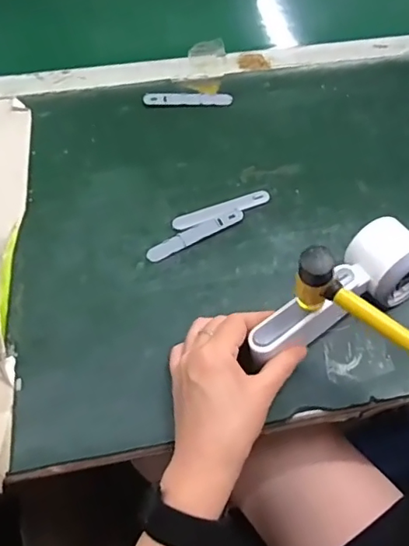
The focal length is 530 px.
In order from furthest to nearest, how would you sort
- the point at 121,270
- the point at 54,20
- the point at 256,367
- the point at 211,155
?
the point at 54,20, the point at 211,155, the point at 121,270, the point at 256,367

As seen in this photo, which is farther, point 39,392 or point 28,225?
point 28,225

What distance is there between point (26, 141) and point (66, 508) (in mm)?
406

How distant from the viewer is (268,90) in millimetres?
596

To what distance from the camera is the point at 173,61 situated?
62.3cm

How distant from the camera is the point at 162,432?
0.400 m

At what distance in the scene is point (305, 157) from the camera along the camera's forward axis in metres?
0.536

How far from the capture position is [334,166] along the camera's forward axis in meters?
0.527

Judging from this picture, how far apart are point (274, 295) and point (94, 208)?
19.3 centimetres

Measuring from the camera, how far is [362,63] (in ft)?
2.002

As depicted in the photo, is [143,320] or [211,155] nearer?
[143,320]

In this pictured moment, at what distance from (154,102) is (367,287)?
32.3 centimetres

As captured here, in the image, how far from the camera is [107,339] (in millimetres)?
444

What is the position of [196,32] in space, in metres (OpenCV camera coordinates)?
(-0.014, -0.474, 1.051)

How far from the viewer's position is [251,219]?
0.501 meters

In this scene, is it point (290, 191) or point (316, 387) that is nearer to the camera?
point (316, 387)

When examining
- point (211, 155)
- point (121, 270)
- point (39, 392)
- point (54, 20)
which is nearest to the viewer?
point (39, 392)

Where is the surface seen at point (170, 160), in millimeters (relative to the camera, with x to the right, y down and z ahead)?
(-33, -114, 548)

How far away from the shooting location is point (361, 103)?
1.876ft

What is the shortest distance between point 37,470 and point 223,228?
0.246 meters

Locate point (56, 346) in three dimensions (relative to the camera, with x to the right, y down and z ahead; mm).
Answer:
(-116, 58, 445)

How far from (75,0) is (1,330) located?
2.321 ft

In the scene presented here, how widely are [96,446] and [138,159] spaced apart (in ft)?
0.938
